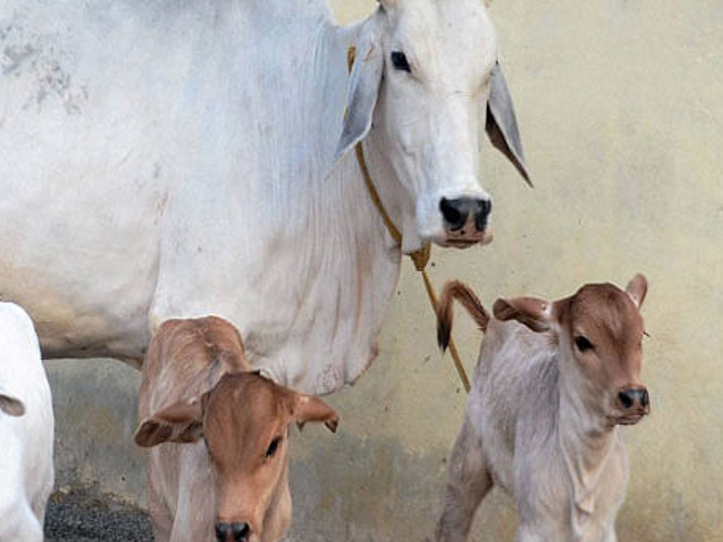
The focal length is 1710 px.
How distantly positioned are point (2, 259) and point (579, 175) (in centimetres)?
185

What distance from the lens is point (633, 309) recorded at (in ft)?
13.0

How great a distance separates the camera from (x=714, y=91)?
525 centimetres

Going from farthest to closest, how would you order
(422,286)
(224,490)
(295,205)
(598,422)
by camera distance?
(422,286) → (295,205) → (598,422) → (224,490)

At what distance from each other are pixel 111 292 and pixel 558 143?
155 cm

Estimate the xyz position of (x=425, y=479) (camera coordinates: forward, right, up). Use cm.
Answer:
(597, 22, -73)

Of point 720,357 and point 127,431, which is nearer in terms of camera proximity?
point 720,357

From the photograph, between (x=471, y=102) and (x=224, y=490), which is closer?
(x=224, y=490)

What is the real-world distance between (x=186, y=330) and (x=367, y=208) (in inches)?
39.2

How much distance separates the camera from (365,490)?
6.14 m

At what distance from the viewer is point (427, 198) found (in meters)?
4.38

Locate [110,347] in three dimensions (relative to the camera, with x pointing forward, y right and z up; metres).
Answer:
(5.24, -0.77, -0.24)

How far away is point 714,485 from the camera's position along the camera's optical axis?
523 cm

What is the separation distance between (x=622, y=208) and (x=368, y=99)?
1202 mm

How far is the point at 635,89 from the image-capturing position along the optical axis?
5.43m

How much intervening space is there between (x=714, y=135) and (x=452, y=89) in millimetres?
1107

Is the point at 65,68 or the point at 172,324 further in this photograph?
the point at 65,68

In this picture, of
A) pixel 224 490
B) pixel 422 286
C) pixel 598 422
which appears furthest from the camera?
pixel 422 286

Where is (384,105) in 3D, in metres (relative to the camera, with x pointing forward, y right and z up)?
(4.67, 0.06, 0.45)

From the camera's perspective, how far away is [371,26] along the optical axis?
15.5 feet

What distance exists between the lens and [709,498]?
5.24 metres

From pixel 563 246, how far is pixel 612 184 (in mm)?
267

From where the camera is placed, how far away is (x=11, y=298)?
16.8 feet
